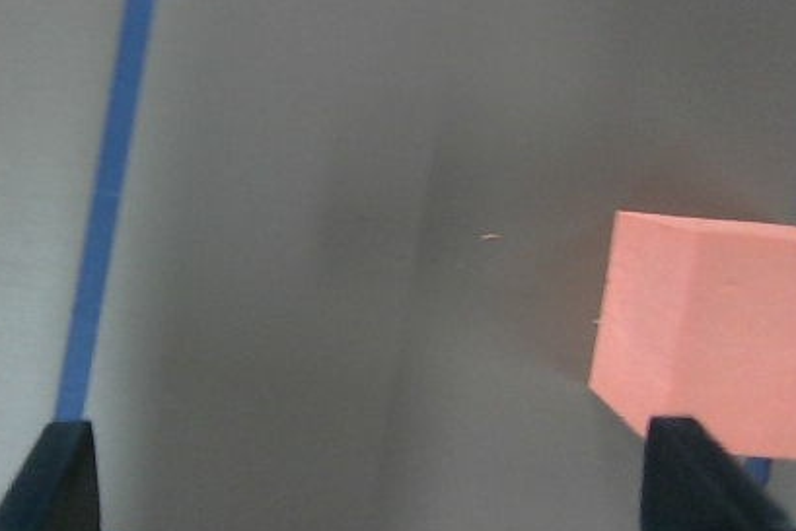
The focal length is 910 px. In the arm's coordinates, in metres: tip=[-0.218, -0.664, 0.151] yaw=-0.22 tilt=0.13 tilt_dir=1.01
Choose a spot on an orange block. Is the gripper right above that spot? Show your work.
Orange block: at (742, 335)
Spot straight below the gripper: (326, 302)
Offset right in the image ≈ 0.113 m
Offset up in the image ≈ -0.001 m
Image right, in the arm's axes = (cos(yaw), sin(yaw)) = (cos(-0.22), sin(-0.22)) = (0.976, -0.218)
Image up, in the arm's axes = (-sin(yaw), cos(yaw)) = (0.218, 0.976)
Move = offset right × image right + offset up × image up = 0.113 × (0.976, -0.218) + (-0.001) × (0.218, 0.976) = (0.110, -0.026) m
Goal = tip + move = (-0.218, -0.664) + (0.110, -0.026) = (-0.108, -0.690) m
Length of the move = √(0.110² + (-0.026)²) = 0.113 m
Lined up (within 0.02 m)? 0.113 ≥ 0.02, so no
